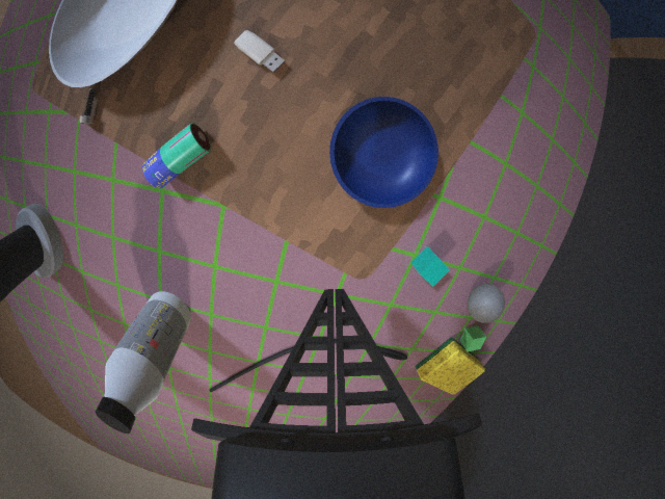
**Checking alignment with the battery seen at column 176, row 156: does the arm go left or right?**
left

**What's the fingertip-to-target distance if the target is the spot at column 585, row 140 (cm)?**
35.5

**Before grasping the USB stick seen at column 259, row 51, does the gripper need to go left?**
Yes.

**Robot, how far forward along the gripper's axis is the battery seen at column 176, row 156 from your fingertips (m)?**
0.061

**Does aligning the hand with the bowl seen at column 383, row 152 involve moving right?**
Yes.

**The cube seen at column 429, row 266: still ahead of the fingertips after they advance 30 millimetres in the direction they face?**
Yes.

